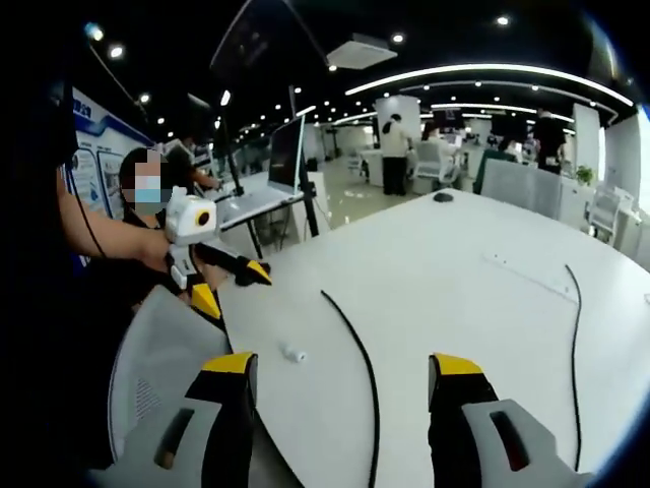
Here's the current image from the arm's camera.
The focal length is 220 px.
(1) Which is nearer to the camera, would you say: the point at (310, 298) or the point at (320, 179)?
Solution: point at (310, 298)
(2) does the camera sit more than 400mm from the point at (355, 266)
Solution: yes
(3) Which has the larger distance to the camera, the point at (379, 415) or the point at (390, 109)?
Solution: point at (390, 109)
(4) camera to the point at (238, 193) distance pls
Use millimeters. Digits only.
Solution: 1456
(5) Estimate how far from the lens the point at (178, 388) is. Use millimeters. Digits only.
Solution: 179
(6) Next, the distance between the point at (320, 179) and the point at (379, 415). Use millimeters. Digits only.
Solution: 2086
